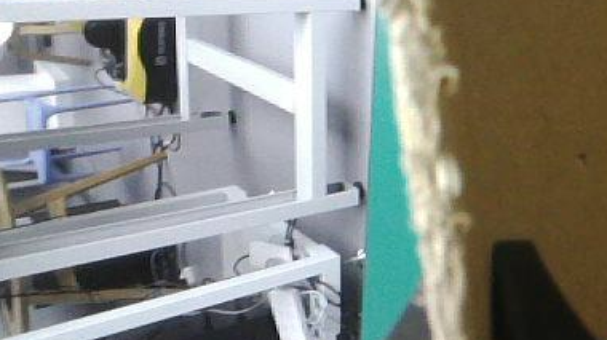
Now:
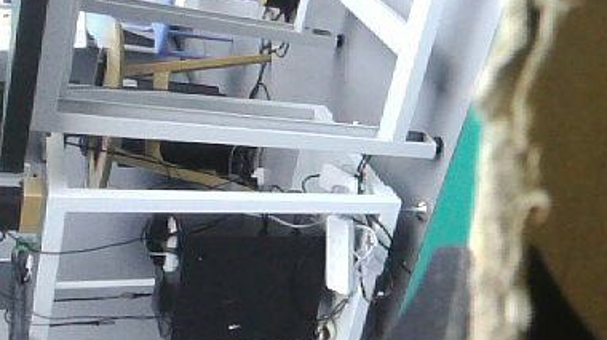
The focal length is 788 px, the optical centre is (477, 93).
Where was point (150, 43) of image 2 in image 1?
[34, 175]
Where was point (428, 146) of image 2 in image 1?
[350, 193]
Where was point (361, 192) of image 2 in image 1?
[296, 258]
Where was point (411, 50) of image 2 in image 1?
[305, 105]
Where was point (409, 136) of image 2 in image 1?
[328, 189]
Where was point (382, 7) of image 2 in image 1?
[265, 71]
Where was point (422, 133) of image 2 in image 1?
[340, 182]
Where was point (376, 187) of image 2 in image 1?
[310, 249]
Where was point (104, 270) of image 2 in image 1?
out of view
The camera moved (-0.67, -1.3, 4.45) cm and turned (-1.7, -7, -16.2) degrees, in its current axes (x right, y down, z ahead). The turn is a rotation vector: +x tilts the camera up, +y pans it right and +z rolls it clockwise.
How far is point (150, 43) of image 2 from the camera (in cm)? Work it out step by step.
In image 1: (34, 175)
Lens distortion: small
Corrected for the turn = (34, 175) rotated by (1.7, 7, 16.2) degrees = (151, 41)
Shift in y = 41 - 43 = -2 px, too small to triangulate
Depth by eye ≈ 465.6 cm
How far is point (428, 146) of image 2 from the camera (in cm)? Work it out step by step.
In image 1: (350, 193)
Lens distortion: small
Corrected for the turn = (350, 193) rotated by (1.7, 7, 16.2) degrees = (427, 143)
Shift in y = 143 - 146 = -3 px, too small to triangulate
Depth by eye ≈ 277.1 cm
